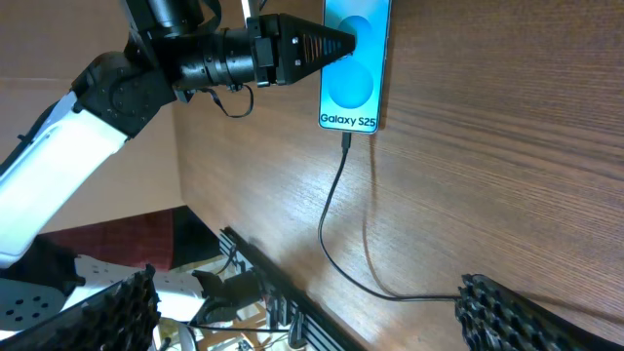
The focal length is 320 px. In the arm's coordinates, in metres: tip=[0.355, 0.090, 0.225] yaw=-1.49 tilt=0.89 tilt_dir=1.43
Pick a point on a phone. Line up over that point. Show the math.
Phone: pixel (352, 77)
Where the gripper would land: (548, 170)
Offset right in the picture: about -0.200 m
Offset up in the picture: about 0.072 m
Picture right, in the arm's axes = (cos(yaw), sin(yaw)) = (cos(-1.49), sin(-1.49)) = (0.081, -0.997)
Picture up, in the arm's axes = (-sin(yaw), cos(yaw)) = (0.997, 0.081)
Move = offset right * picture right + offset up * picture up = -0.200 * (0.081, -0.997) + 0.072 * (0.997, 0.081) = (0.056, 0.205) m
New position = tip + move = (0.355, 0.090) + (0.056, 0.205) = (0.411, 0.295) m
Length of the move = sqrt(0.056^2 + 0.205^2) = 0.213 m
Lined up before moving (within 0.02 m)? 0.213 >= 0.02, so no
